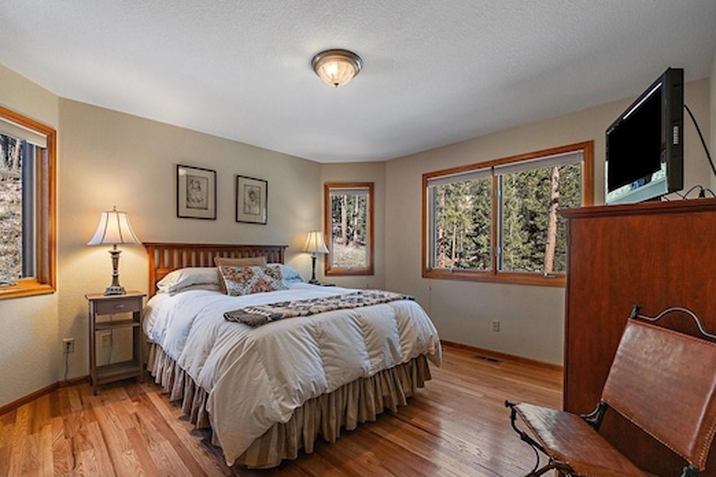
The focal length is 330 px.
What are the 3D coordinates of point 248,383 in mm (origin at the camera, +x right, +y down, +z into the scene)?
(-562, 743, 1658)

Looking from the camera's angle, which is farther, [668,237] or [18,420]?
[18,420]

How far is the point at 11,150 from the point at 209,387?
2499mm

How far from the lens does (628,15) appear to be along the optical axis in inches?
75.7

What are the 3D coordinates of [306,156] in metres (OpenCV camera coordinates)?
(-0.73, -1.13, 4.68)

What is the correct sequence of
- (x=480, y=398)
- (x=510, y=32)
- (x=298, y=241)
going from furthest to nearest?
(x=298, y=241) → (x=480, y=398) → (x=510, y=32)

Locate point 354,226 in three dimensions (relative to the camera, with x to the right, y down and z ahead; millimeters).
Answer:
(-67, -161, 4936)

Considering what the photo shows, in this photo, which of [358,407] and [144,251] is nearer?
[358,407]

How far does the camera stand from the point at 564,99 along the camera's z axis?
9.82 feet

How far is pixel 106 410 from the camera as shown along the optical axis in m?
2.32

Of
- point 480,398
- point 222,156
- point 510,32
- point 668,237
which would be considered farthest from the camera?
point 222,156

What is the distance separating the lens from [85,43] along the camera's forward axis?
2046 millimetres

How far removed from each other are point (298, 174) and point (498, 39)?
3.09m

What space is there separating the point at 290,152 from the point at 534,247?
316cm

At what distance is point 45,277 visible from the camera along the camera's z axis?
2.68 meters

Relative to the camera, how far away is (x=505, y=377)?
3081mm

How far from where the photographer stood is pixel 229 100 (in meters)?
2.89

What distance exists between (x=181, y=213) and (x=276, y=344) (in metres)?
2.44

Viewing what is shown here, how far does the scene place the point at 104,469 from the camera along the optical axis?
168 cm

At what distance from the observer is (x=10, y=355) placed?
2.32 m

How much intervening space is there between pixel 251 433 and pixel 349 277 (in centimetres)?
328

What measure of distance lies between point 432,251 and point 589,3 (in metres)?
2.97

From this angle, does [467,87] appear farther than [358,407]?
Yes
